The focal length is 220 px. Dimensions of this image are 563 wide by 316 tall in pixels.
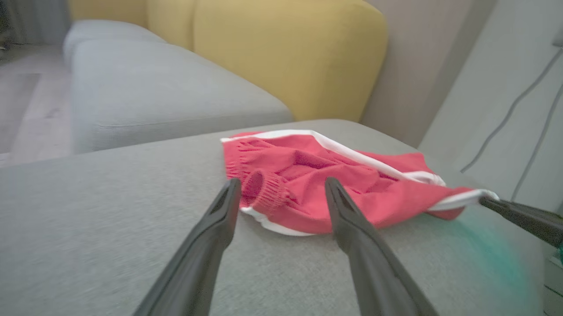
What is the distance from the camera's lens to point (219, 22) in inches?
41.42

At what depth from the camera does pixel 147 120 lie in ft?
1.472

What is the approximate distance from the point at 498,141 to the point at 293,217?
3.307ft

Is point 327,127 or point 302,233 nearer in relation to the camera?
point 302,233

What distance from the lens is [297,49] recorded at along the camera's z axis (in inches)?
27.62

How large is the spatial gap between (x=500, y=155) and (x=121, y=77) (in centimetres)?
130.3

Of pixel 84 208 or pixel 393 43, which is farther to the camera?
pixel 393 43

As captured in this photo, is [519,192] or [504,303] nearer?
[504,303]

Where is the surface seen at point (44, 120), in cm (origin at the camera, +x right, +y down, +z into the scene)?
(-112.7, -22.3, 96.3)

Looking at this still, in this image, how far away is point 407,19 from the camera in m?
0.715

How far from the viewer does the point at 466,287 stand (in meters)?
0.200

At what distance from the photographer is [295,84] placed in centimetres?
73.5

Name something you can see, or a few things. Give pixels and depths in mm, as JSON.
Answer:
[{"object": "yellow backrest", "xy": [286, 52], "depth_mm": 740}]

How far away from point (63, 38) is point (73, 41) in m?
1.830

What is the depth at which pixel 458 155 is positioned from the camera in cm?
88.9

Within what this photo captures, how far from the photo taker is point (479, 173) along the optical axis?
841 millimetres

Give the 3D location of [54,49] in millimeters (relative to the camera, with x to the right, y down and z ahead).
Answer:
(-2254, -1176, 1988)

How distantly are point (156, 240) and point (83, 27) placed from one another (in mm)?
1973
